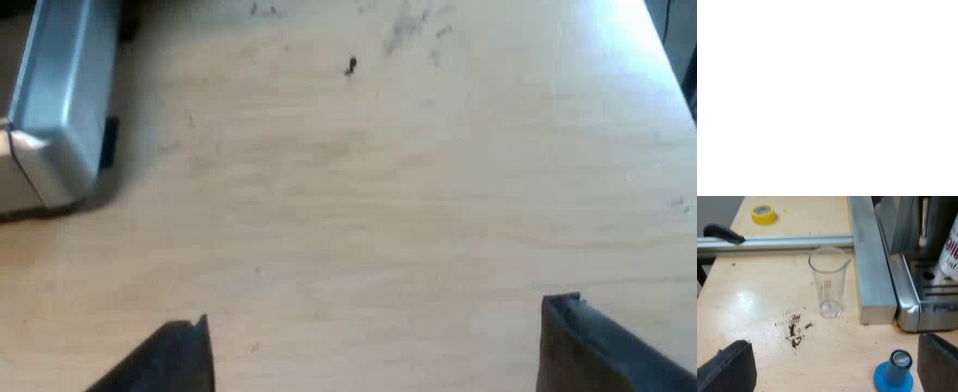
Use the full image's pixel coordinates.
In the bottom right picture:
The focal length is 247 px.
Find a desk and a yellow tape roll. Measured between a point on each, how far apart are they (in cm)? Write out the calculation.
Desk: at (758, 302), depth: about 43.3 cm
Yellow tape roll: at (762, 214), depth: about 57.5 cm
Gap in the image plane: about 20.4 cm
Depth gap = 57.5 - 43.3 = 14.2 cm
Distance = sqrt(gap in the image plane^2 + depth gap^2) = sqrt(20.4^2 + 14.2^2) = 24.9 cm
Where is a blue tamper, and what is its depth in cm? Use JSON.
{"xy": [895, 371], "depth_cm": 28.5}
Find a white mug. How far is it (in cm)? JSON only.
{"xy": [950, 253], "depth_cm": 36.4}
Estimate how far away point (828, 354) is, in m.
0.36
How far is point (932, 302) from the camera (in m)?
0.35
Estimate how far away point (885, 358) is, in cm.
35.9
